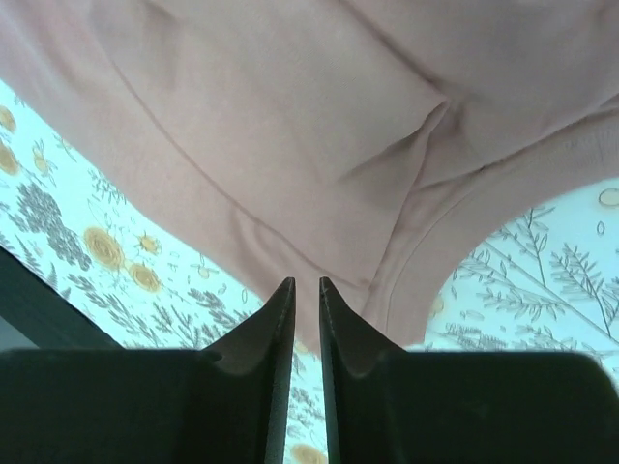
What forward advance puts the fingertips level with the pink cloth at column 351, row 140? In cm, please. 7.2 cm
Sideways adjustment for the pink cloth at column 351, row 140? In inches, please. 0.8 in to the right
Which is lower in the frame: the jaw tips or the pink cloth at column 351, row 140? the jaw tips
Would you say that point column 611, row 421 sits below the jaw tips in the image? yes
